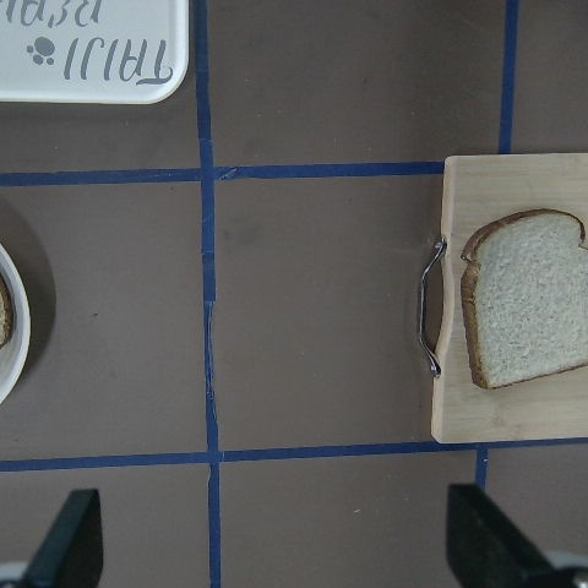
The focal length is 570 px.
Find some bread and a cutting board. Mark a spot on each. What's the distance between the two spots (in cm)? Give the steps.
Bread: pixel (528, 288), depth ≈ 44.8 cm
Cutting board: pixel (572, 403), depth ≈ 48.1 cm
Gap across the image ≈ 11.2 cm
Depth gap = 48.1 − 44.8 = 3.3 cm
Total distance = √(gap across the image² + depth gap²) = √(11.2² + 3.3²) = 11.7 cm
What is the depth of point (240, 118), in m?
0.435
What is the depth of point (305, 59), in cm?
42.9
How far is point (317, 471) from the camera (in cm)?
49.4
